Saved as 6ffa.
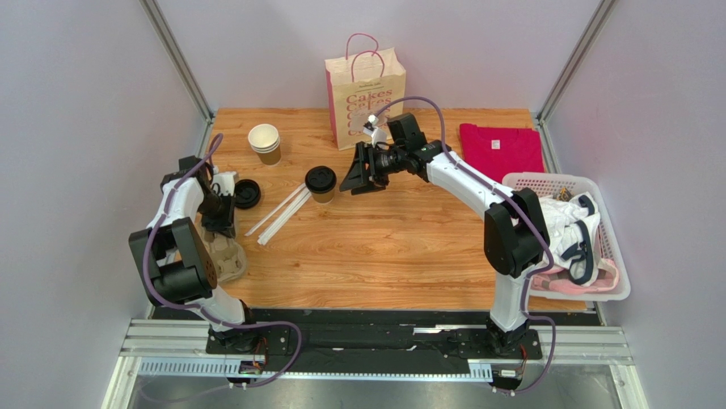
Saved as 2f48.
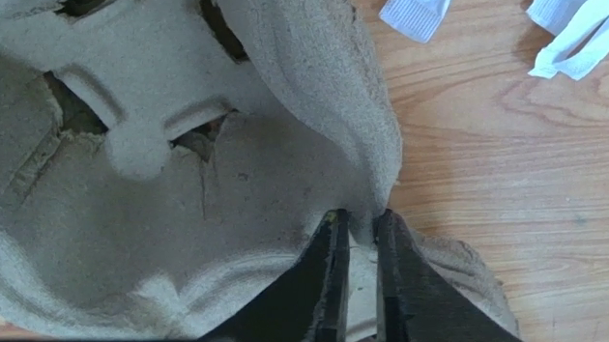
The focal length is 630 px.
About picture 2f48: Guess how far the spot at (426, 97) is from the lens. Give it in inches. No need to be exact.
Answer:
around 8 inches
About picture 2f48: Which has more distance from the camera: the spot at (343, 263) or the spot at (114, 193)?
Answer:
the spot at (114, 193)
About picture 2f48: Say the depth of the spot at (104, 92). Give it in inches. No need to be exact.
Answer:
around 7 inches
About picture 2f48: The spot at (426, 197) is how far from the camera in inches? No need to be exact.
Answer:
around 9 inches
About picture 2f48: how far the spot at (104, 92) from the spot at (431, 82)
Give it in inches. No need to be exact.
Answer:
around 4 inches
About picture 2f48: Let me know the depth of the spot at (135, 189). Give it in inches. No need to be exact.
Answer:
around 7 inches
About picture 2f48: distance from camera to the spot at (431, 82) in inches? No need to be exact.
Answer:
around 7 inches
